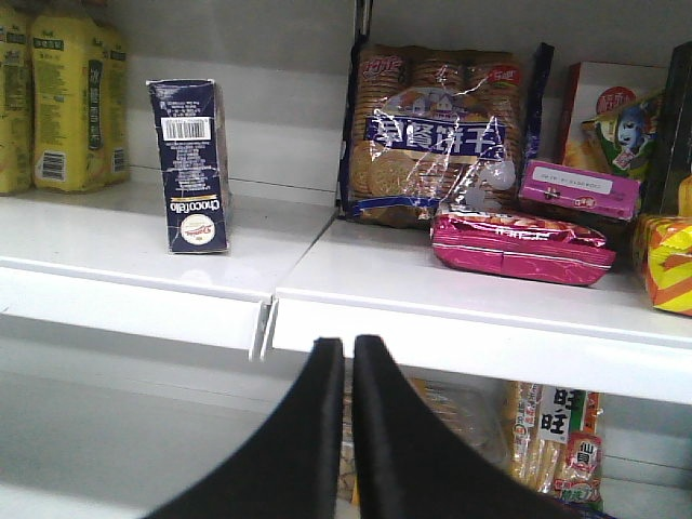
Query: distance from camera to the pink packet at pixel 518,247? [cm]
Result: 38 cm
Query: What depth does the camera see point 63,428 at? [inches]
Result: 26 in
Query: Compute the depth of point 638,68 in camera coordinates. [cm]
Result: 54 cm
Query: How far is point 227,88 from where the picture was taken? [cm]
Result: 64 cm
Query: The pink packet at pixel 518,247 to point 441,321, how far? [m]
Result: 0.12 m
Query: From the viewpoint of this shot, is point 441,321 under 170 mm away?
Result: no
